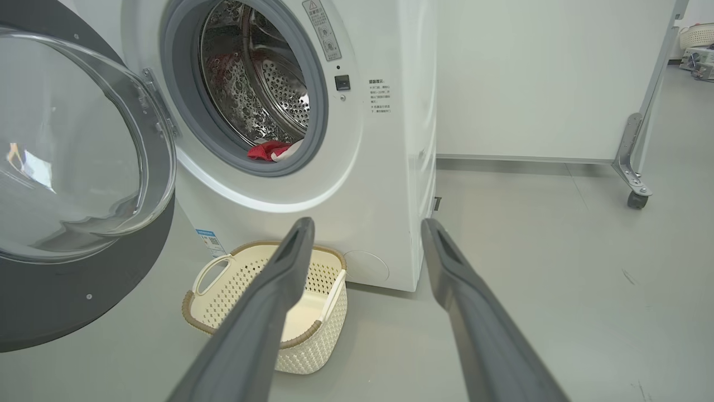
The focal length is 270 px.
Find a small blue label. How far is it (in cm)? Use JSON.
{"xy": [207, 240], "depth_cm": 72.5}
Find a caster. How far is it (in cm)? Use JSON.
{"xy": [637, 202], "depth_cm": 69.9}
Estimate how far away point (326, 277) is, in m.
0.593
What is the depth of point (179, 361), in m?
0.552
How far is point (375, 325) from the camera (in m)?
0.558
